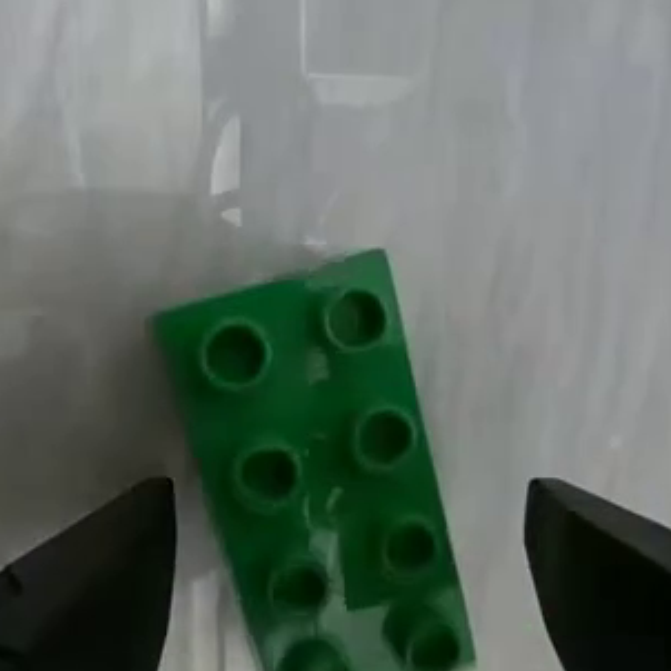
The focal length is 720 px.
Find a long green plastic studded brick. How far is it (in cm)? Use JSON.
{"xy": [318, 489], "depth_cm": 9.9}
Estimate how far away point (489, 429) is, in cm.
12.7
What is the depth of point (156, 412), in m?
0.114
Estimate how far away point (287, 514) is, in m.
0.099
